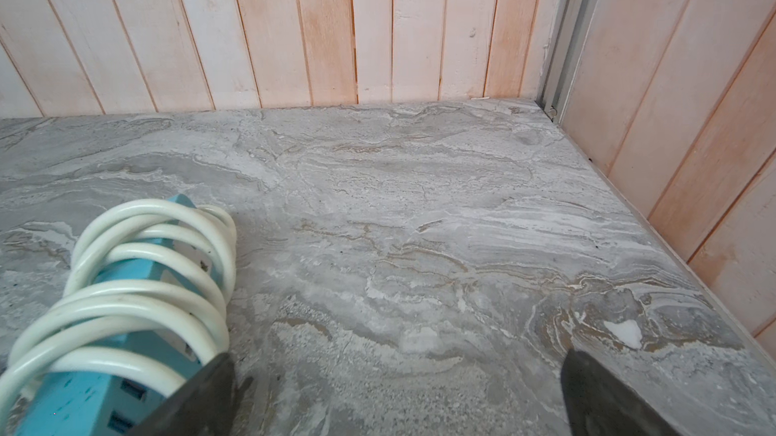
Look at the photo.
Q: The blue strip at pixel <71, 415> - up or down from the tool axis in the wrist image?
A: down
